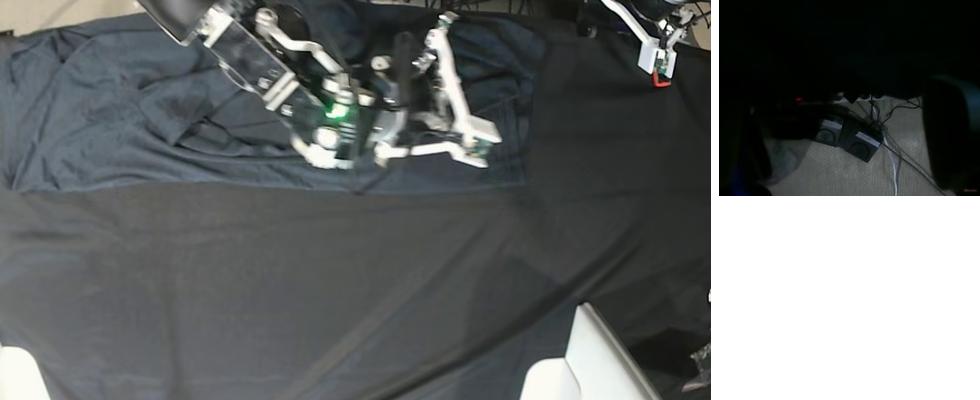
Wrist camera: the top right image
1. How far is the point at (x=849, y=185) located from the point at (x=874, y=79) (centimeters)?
Estimated: 87.2cm.
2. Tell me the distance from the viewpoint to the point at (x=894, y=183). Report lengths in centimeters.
It's 94.8cm away.
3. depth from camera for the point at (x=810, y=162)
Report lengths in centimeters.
It's 95.9cm away.
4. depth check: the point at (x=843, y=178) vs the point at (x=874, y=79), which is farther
The point at (x=843, y=178) is further.
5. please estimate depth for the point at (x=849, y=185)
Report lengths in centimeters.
The camera is 96.2cm from the point at (x=849, y=185).
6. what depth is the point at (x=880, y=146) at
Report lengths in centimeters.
It's roughly 92.9cm from the lens.
